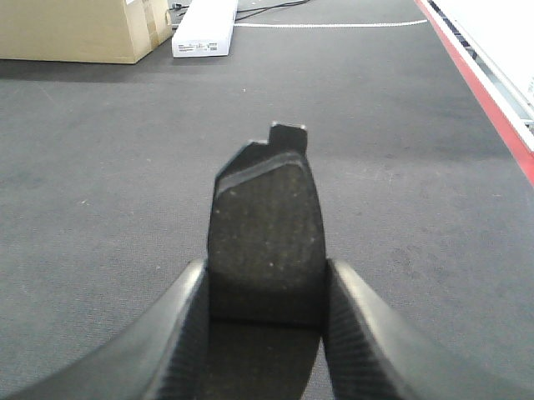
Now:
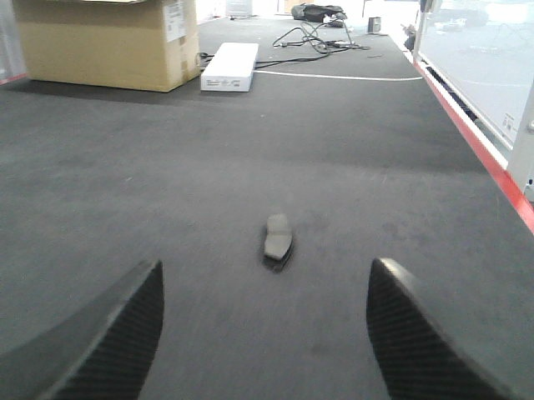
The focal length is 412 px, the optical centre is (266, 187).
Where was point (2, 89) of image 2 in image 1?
out of view
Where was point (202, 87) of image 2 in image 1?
[174, 54]
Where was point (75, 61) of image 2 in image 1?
[23, 34]
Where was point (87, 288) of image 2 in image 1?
[25, 389]
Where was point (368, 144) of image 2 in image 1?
[368, 124]
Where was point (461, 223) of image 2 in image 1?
[487, 243]
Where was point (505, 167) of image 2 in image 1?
[531, 145]
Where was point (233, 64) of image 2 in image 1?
[207, 24]
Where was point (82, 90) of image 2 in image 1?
[36, 68]
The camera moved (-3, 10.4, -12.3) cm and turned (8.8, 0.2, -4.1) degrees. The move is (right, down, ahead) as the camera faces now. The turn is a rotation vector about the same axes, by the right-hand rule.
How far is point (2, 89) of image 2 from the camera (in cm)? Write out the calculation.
Same point in image 1: out of view, so can't triangulate
Estimated depth ≈ 118.2 cm
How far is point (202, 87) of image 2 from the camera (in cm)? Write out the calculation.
Same point in image 1: (174, 54)
Lens distortion: small
Without the rotation = (174, 54) rotated by (-8.8, -0.2, 4.1) degrees = (183, 115)
Shift in y = 115 − 87 = 28 px
Pixels from centre = 115 − 187 = -72 px
Depth = (focal length × move down − pixels from centre × move ahead) ÷ shift = (412 × 10.4 − (-72) × (-12.3)) ÷ 28 = (4284.8 − 885.6) ÷ 28 = 3399.2 ÷ 28 = 121.4 cm
